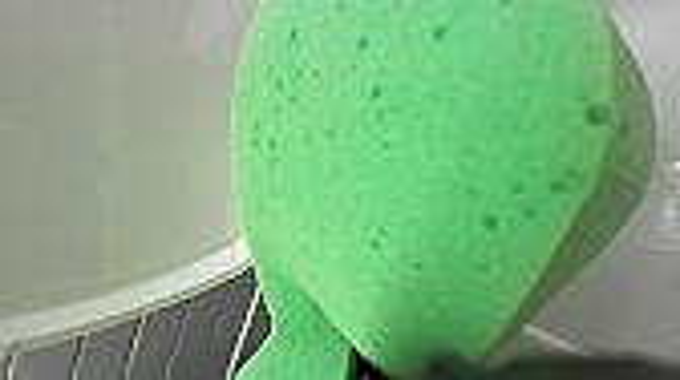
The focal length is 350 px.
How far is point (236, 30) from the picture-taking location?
232mm

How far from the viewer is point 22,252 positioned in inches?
7.41

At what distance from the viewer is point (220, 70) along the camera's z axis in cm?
23.5

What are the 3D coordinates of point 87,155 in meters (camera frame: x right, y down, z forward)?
(-0.141, -0.022, 0.204)

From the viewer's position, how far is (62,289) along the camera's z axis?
0.20 meters

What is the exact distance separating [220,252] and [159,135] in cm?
8.9

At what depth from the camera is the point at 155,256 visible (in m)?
0.23

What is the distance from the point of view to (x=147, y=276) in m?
0.23

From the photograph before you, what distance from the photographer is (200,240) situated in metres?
0.25

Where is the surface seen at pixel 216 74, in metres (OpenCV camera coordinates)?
(-0.075, -0.079, 0.234)

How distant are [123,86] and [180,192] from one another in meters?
0.07

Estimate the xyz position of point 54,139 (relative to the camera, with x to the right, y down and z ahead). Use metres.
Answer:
(-0.152, -0.030, 0.193)

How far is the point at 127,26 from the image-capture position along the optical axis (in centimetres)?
20.4

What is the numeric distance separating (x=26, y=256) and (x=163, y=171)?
0.08 meters

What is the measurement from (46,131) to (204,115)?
0.09 metres

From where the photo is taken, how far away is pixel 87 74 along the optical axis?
0.20m

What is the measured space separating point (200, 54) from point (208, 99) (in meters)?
0.03

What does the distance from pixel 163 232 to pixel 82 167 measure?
0.06 metres
